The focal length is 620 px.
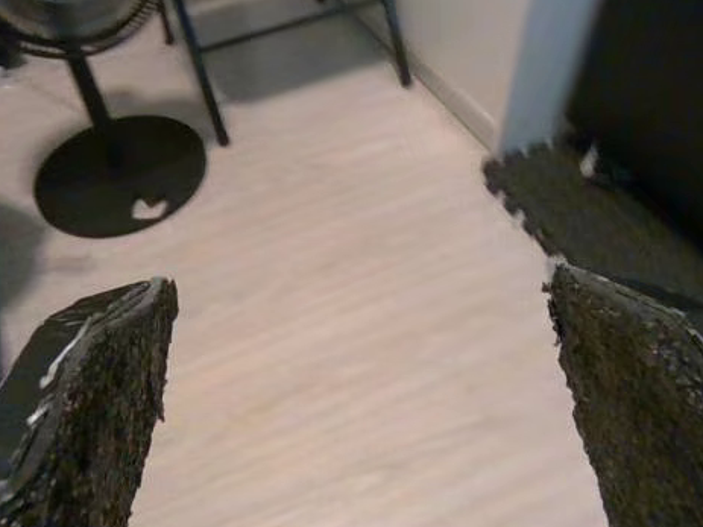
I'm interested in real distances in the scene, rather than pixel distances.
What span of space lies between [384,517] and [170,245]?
0.542 metres

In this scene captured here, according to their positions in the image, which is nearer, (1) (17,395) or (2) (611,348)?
(1) (17,395)

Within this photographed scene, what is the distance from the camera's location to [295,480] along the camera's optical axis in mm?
797

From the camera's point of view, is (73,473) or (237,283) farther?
(237,283)

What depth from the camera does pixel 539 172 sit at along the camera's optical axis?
1063 mm

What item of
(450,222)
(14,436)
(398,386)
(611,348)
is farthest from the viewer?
(450,222)

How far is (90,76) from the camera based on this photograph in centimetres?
98.7

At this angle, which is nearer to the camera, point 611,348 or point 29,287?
point 611,348

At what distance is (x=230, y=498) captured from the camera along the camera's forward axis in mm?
786

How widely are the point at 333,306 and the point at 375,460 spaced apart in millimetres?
234

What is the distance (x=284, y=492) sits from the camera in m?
0.788

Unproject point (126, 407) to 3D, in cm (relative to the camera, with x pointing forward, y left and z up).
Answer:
(8.4, 3.1, -2.0)

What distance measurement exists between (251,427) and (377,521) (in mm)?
200

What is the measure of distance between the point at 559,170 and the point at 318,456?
611 mm

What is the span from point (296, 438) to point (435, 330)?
24.5cm

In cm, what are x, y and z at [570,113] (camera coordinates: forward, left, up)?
(105.8, -36.1, 25.0)

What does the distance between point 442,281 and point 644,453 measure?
876 mm

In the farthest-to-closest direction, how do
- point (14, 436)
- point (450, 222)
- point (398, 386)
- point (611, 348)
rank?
point (450, 222) → point (398, 386) → point (611, 348) → point (14, 436)

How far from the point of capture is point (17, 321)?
37.34 inches

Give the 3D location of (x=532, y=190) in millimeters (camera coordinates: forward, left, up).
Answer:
(1041, -292, 120)

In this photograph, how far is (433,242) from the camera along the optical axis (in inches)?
39.22

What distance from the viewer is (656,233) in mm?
975

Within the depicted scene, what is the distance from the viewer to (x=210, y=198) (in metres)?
1.091
